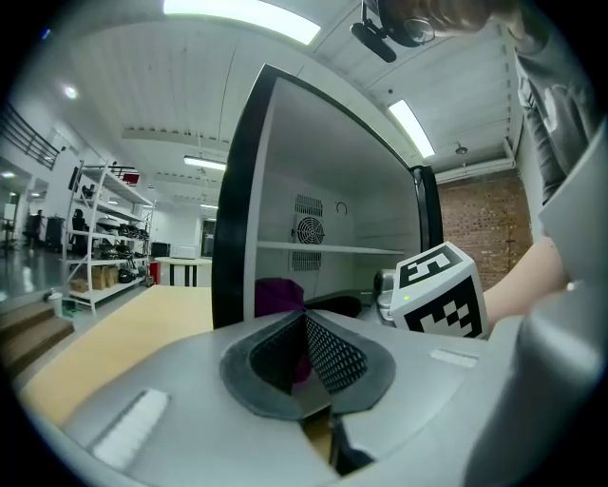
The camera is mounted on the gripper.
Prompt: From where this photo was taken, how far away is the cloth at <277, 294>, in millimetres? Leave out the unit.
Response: 156

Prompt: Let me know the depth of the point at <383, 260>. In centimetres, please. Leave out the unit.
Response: 37.2

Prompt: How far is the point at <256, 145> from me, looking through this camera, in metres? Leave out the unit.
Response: 0.107

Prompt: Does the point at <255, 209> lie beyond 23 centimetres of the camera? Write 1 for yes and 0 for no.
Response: 0

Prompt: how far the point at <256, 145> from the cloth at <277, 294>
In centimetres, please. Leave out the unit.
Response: 15.2

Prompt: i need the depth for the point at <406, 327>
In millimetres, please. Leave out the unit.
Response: 71

